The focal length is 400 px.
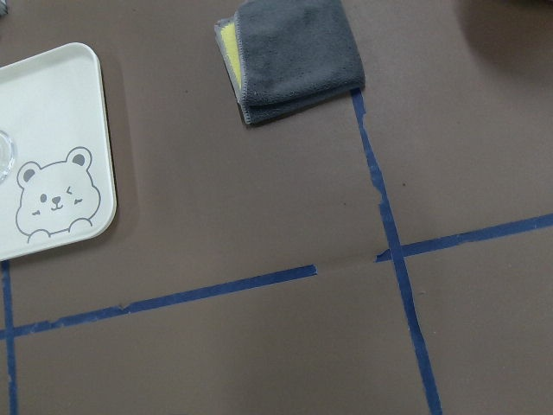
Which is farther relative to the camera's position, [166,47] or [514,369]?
[166,47]

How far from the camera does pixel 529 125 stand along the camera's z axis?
34.5cm

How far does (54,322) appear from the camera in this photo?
0.403 m

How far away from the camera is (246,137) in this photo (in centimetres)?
39.6

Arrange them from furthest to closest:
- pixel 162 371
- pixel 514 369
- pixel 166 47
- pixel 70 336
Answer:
1. pixel 166 47
2. pixel 70 336
3. pixel 162 371
4. pixel 514 369

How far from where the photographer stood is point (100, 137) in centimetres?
42.8

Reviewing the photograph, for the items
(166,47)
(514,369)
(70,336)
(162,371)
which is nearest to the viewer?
(514,369)

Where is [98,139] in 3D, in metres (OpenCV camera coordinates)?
(-0.191, -0.071, 0.428)

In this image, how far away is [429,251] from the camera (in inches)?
13.52

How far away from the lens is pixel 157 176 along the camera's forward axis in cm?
40.8

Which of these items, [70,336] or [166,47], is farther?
[166,47]

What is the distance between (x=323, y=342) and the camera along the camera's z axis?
34.8 cm

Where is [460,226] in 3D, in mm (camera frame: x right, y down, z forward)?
(156, 17, 342)

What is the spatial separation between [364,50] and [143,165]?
9.83 inches

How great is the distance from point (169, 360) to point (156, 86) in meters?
0.279

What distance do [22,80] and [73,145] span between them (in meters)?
0.114

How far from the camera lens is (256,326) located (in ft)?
1.188

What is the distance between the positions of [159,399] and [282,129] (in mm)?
278

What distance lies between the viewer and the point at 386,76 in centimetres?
37.8

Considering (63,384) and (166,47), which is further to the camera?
(166,47)

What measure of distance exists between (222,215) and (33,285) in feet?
0.709

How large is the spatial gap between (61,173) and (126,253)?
120mm

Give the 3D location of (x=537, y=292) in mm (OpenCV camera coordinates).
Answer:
(209, 70, 321)
